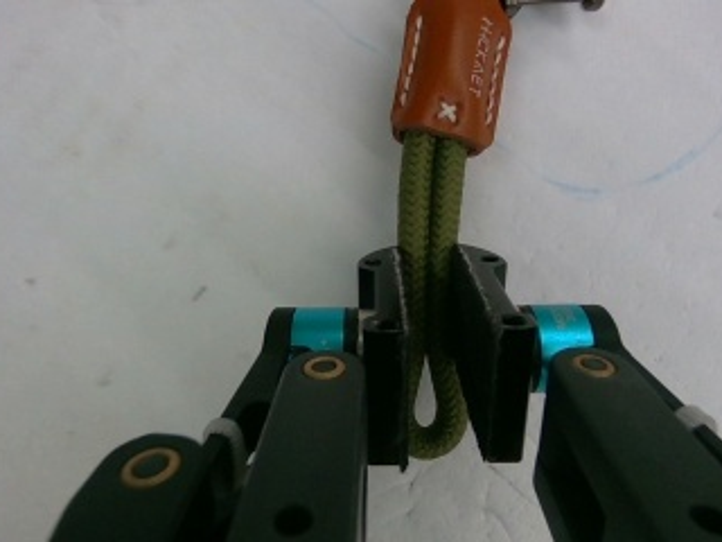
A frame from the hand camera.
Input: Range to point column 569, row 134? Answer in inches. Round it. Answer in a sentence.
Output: The distance from the camera to point column 569, row 134 is 5 in.
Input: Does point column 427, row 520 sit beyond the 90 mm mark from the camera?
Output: Yep
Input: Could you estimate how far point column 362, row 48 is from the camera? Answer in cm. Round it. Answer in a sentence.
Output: Looking through the camera, point column 362, row 48 is about 13 cm away.
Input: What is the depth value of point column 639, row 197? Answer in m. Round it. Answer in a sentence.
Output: From the viewpoint of this photo, point column 639, row 197 is 0.12 m away.
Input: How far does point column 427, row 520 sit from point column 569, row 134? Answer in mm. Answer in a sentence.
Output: The 3D distance between point column 569, row 134 and point column 427, row 520 comes to 102 mm.
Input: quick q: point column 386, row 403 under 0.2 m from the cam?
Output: Yep
